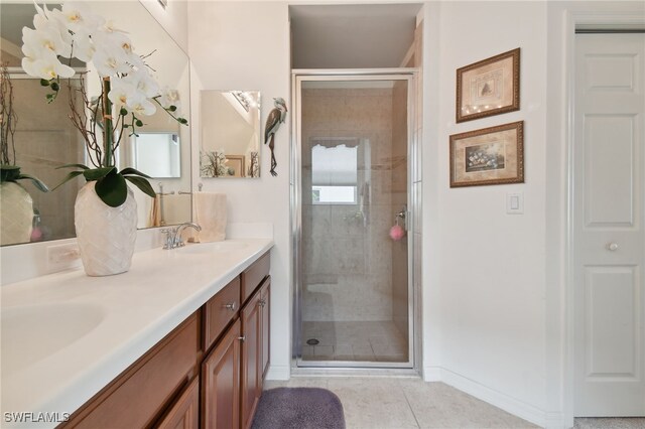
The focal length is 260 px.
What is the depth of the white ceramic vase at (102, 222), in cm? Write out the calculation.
Edges: (95, 181), (95, 276)
Physical size ≈ 30.4 cm
Size in pixels = 276 − 181 = 95 px
Depth = focal length × physical size / size in pixels = 260 × 30.4 / 95 = 83.2 cm
